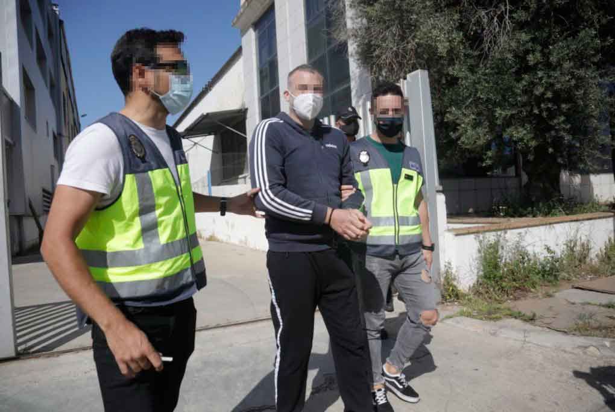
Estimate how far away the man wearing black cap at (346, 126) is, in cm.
451.6
